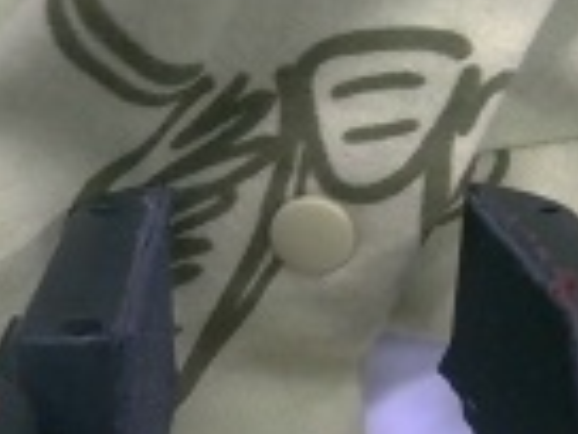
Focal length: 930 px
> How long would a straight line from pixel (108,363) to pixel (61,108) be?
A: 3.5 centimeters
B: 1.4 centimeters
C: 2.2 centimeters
A
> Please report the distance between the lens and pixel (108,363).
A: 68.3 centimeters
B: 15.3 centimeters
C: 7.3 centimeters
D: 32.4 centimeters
C
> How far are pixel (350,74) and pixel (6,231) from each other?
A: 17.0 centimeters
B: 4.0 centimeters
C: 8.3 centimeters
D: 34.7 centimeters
B
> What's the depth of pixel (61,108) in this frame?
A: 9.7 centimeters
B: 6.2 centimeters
A
